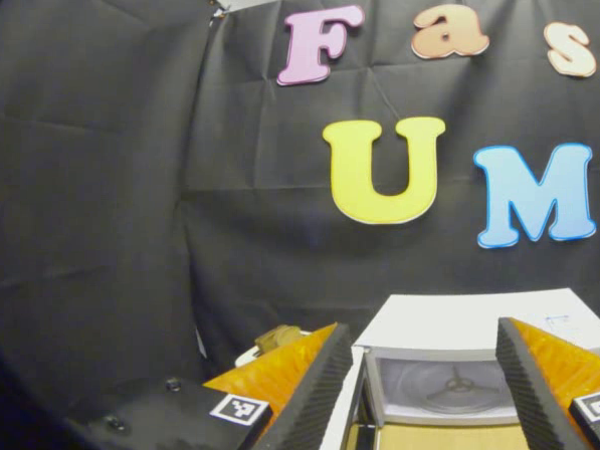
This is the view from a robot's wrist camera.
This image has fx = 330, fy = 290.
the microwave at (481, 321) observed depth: 19.9 inches
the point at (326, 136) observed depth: 36.0 inches
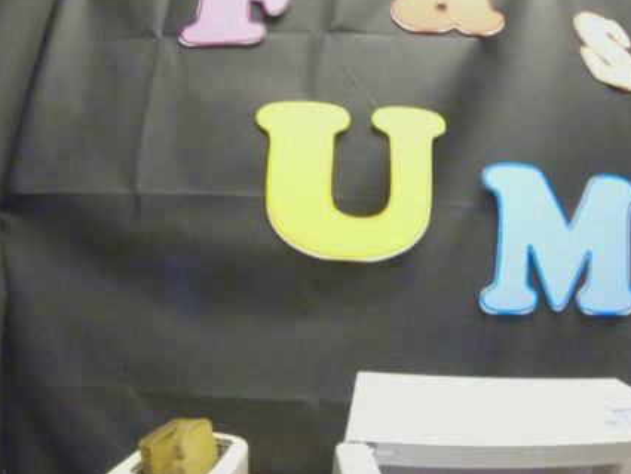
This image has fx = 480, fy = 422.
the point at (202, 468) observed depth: 18.8 inches
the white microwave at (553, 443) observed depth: 15.5 inches
